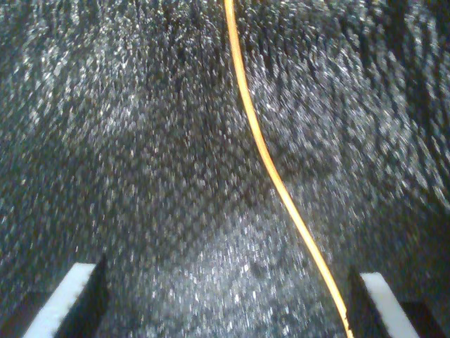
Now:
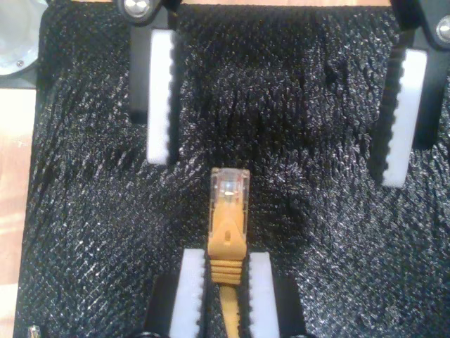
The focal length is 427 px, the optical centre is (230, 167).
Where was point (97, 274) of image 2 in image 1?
out of view
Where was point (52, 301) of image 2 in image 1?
out of view
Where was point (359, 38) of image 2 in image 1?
out of view
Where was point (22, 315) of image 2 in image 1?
out of view
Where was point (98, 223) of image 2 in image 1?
out of view
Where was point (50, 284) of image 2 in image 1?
out of view
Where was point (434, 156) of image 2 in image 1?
[344, 50]
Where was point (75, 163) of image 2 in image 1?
out of view
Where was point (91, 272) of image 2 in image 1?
out of view
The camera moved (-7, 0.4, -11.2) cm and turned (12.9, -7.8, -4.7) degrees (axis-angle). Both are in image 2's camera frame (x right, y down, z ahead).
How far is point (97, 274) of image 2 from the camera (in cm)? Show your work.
Same point in image 1: out of view, so can't triangulate
Depth ≈ 43.6 cm
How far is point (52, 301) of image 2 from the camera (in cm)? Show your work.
Same point in image 1: out of view, so can't triangulate
Depth ≈ 43.8 cm
